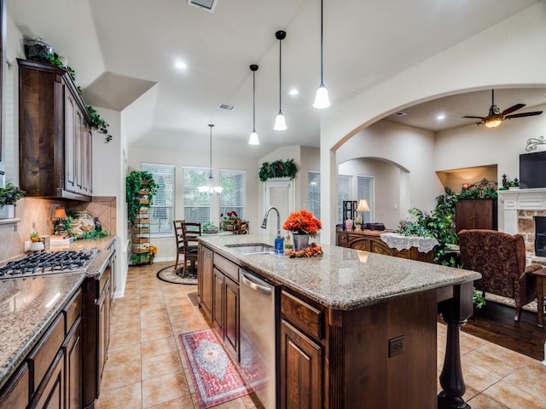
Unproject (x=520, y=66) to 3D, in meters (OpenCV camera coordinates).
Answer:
(2.25, -1.25, 2.45)

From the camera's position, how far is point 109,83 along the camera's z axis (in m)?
3.54

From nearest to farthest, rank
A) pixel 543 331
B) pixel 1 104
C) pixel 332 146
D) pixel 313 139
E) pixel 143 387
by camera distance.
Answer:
pixel 1 104 < pixel 143 387 < pixel 543 331 < pixel 332 146 < pixel 313 139

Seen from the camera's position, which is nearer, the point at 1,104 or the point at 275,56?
the point at 1,104

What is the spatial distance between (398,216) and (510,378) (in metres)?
6.49

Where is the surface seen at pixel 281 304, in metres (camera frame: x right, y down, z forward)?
(0.05, 0.58, 1.56)

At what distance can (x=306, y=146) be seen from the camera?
22.9 ft

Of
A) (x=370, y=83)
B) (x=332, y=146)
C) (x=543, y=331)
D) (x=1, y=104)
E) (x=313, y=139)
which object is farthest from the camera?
(x=313, y=139)

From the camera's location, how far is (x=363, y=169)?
8070 millimetres

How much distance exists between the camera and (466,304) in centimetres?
165

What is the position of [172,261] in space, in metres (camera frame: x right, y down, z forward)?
(-2.47, 1.40, 6.64)

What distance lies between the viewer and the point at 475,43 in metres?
2.74

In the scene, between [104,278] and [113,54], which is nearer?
[104,278]

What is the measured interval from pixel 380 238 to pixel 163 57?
427 centimetres

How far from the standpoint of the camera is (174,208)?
694 centimetres

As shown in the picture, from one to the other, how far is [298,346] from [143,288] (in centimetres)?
384

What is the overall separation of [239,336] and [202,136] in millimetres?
5401

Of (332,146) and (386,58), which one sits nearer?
(386,58)

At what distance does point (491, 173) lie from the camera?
706 centimetres

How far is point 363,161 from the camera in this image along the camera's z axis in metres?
8.07

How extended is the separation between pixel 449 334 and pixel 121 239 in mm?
4195

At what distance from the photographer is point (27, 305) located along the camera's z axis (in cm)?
115

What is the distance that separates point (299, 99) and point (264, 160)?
3457mm
